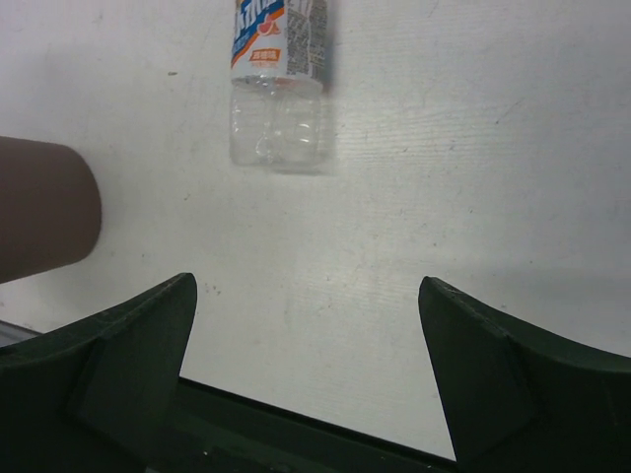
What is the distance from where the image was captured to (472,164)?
0.301 m

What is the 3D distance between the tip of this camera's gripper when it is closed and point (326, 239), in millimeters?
213

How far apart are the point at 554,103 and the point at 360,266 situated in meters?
0.194

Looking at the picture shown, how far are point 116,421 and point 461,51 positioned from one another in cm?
31.6

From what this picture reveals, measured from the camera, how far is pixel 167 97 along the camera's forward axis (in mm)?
414

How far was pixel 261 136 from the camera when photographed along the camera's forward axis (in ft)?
1.224

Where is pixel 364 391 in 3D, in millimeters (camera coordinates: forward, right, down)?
(367, 48, 149)

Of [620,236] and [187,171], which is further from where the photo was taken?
[187,171]

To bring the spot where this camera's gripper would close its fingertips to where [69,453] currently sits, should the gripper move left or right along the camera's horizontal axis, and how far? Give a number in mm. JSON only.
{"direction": "left", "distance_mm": 44}

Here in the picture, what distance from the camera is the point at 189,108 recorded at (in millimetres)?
404

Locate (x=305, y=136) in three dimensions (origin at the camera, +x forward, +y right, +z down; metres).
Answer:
(0.355, -0.008, -0.090)

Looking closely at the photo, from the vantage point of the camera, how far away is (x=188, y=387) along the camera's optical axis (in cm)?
45.9

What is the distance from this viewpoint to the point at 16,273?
407mm

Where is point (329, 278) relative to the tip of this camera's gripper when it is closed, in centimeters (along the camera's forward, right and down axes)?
(21.6, 1.8, 2.2)

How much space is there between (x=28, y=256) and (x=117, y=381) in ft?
1.328

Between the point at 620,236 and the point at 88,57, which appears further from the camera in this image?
the point at 88,57

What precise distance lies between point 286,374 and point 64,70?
0.451 meters

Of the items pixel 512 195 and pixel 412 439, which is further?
pixel 412 439

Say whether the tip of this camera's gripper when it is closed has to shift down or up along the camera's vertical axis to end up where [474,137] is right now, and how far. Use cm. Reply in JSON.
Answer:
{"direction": "up", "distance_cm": 9.4}

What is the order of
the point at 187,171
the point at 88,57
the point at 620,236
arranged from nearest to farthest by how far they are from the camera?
the point at 620,236 → the point at 187,171 → the point at 88,57

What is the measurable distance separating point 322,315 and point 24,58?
509 millimetres

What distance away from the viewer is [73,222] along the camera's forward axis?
43.8cm

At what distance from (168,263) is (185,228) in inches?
2.04

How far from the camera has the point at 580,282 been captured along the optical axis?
282mm

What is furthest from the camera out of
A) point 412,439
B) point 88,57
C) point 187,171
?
point 88,57

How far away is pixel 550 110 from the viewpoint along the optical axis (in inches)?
10.82

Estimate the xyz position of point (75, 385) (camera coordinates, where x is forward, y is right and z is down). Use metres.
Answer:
(0.075, -0.046, 0.029)
